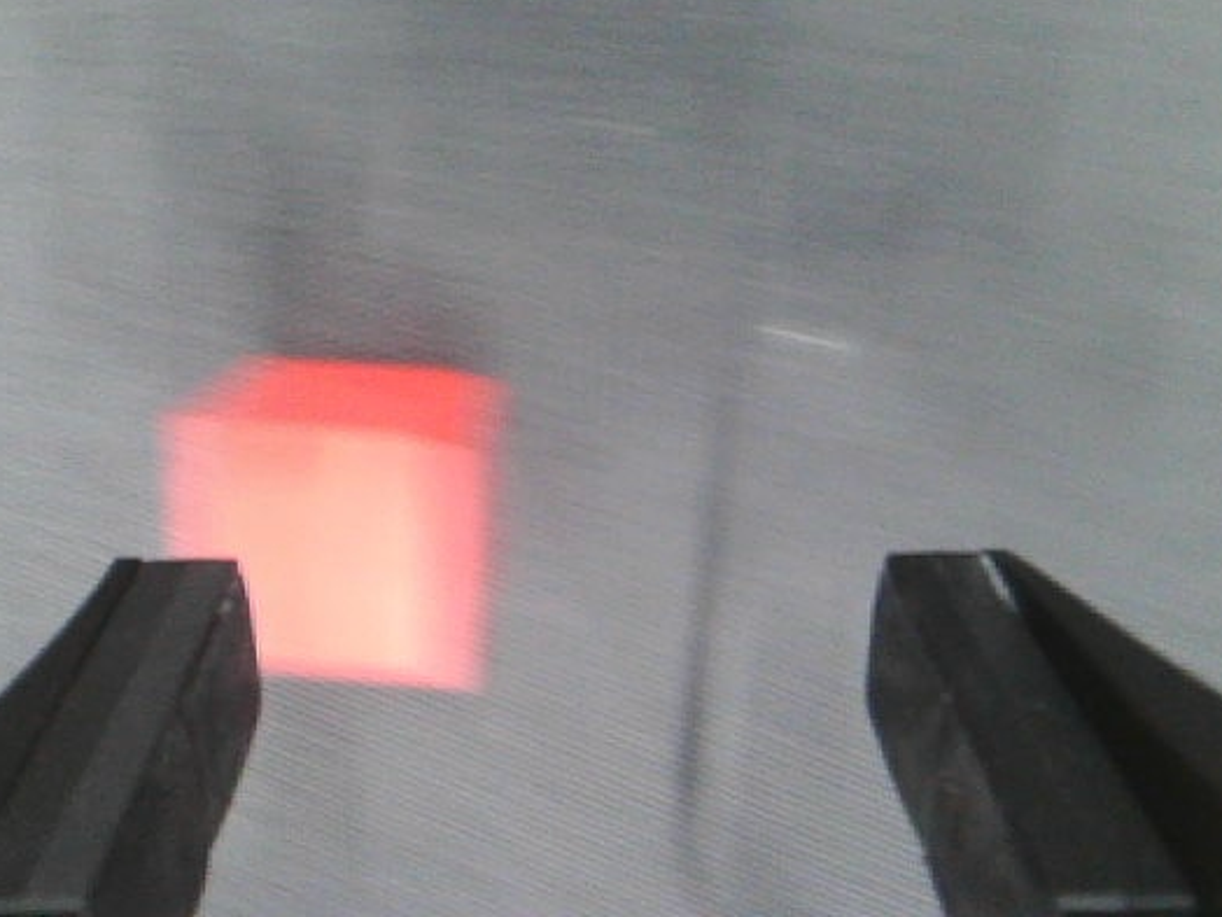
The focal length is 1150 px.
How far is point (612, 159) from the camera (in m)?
0.164
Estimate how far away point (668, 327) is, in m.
0.170
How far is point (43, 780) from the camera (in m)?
0.081
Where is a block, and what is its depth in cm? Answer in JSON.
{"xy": [341, 523], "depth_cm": 14.4}
